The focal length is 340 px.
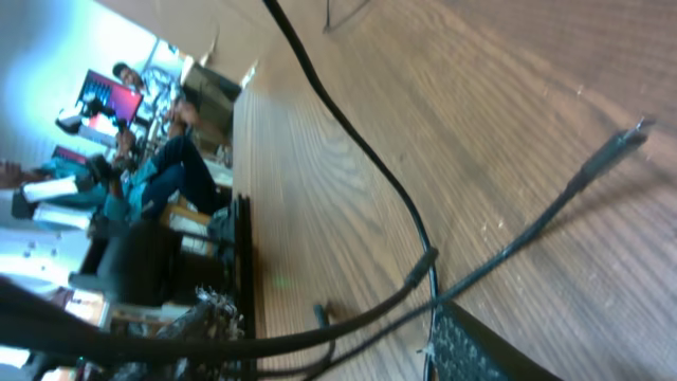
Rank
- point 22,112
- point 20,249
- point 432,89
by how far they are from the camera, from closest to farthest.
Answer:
point 432,89, point 20,249, point 22,112

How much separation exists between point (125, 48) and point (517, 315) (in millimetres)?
3964

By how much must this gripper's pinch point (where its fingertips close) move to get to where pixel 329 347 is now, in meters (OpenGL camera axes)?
(-0.005, -0.094, -0.183)

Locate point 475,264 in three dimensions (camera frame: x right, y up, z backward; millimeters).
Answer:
(85, -46, -208)

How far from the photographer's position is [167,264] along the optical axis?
35.8cm

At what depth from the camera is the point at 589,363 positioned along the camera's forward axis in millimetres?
149

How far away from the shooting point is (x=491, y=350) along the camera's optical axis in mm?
65

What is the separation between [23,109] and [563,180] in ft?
12.31

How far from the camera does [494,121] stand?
236 mm

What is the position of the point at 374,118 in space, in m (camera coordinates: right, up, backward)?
(0.041, 0.073, -0.352)

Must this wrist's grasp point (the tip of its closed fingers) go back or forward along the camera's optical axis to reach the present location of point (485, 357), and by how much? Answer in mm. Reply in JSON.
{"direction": "back", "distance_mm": 30}

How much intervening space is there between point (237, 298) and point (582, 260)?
0.34 meters

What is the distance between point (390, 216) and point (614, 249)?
0.490 ft

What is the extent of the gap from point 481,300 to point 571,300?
46mm

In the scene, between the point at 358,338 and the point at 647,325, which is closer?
the point at 647,325

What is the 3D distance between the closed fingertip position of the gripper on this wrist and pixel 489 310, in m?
0.13

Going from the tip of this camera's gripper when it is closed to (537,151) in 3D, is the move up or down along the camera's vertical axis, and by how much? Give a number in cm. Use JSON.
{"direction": "up", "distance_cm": 5.7}

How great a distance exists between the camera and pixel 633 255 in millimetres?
151

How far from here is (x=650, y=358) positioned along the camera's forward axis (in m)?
0.14

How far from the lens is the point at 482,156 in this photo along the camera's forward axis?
0.763 ft

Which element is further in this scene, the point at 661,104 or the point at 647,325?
the point at 661,104

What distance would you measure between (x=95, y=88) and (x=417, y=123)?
9.611ft

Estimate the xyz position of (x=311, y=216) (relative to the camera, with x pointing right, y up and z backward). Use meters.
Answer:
(-0.026, -0.030, -0.377)

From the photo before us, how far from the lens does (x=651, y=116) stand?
6.50 inches

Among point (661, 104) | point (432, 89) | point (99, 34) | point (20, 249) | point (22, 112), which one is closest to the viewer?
point (661, 104)

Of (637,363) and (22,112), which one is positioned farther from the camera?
(22,112)

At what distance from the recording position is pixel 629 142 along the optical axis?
0.17 m
